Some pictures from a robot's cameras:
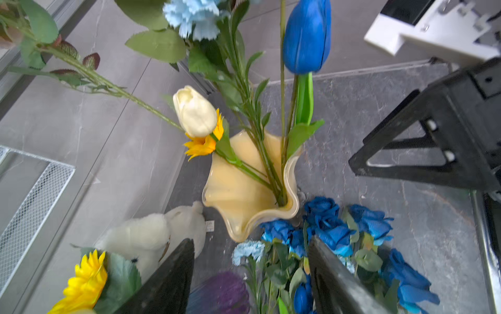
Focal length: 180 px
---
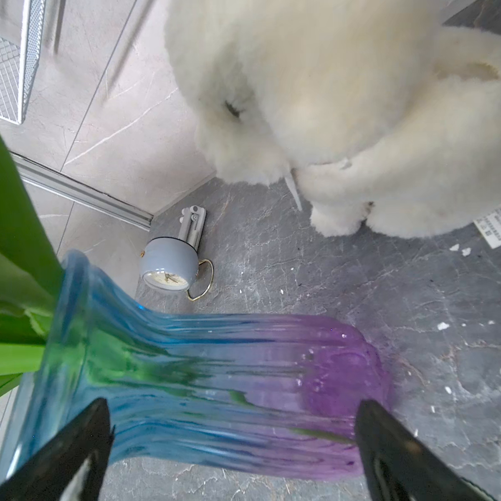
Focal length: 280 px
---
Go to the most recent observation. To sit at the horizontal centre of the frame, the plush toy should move left.
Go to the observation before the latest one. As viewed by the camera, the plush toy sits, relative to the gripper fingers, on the left.
